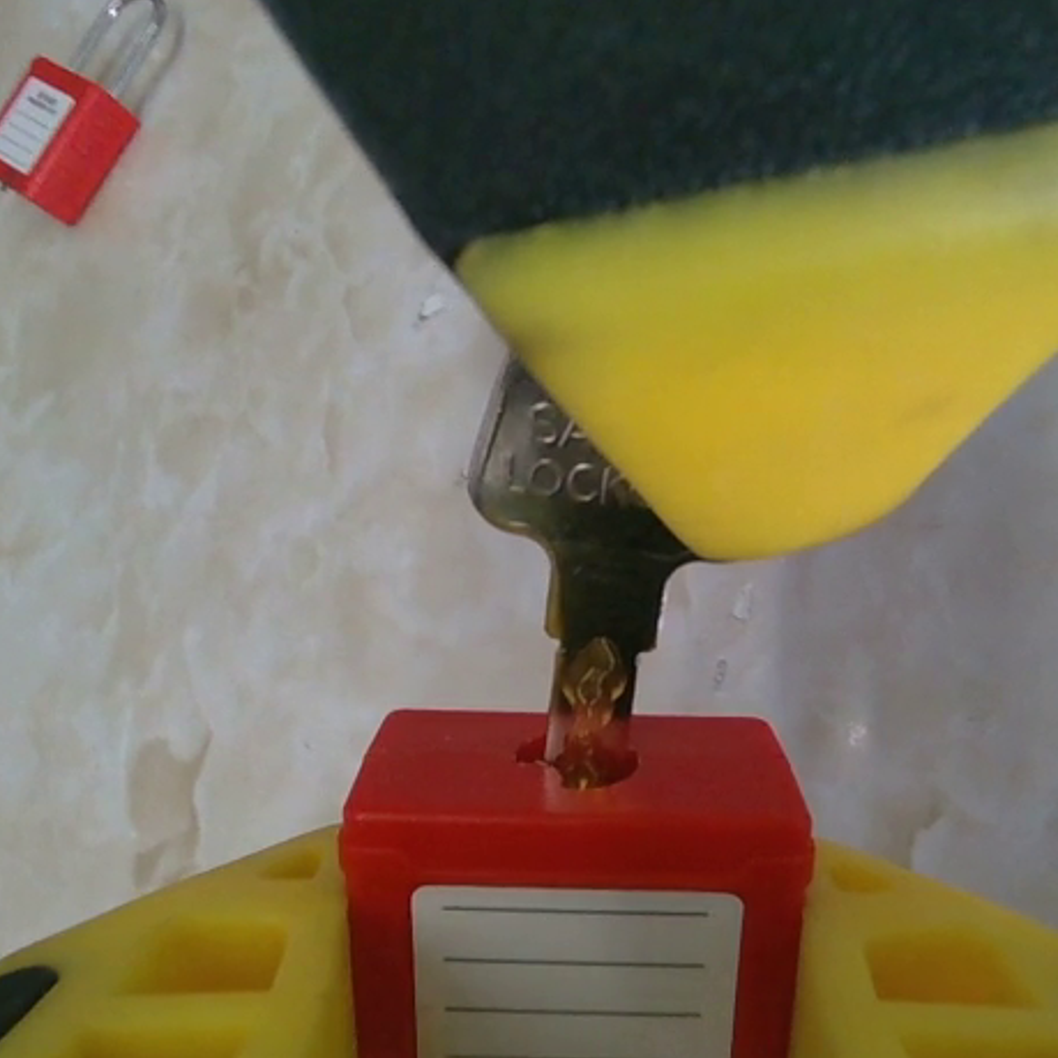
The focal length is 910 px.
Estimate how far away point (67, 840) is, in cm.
25.8
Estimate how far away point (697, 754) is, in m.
0.08
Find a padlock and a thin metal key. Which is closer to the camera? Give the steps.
Padlock: at (63, 127), depth ≈ 29.9 cm
Thin metal key: at (545, 485), depth ≈ 7.3 cm
Comparison: 7.3 < 29.9
Closer: thin metal key
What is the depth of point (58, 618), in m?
0.28
